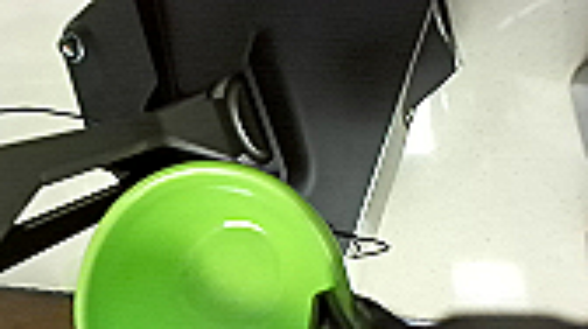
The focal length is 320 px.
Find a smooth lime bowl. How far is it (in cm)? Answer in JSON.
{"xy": [211, 257], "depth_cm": 17.9}
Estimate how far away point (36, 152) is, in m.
0.212
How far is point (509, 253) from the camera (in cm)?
67.7
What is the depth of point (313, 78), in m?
0.412
